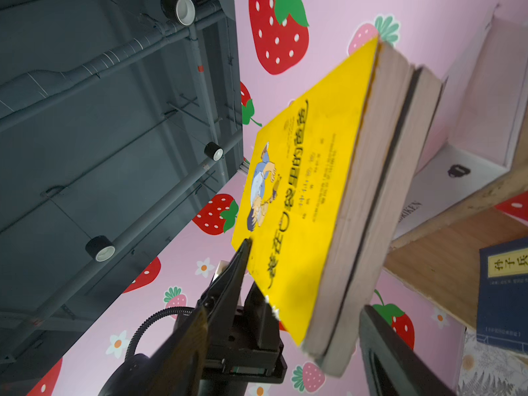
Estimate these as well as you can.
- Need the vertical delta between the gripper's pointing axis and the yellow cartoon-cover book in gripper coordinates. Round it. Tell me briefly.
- A correction of 0.05 m up.
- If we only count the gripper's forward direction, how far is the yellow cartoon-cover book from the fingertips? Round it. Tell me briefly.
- The yellow cartoon-cover book: 0.08 m.
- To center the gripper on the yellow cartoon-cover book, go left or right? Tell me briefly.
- Should be right.
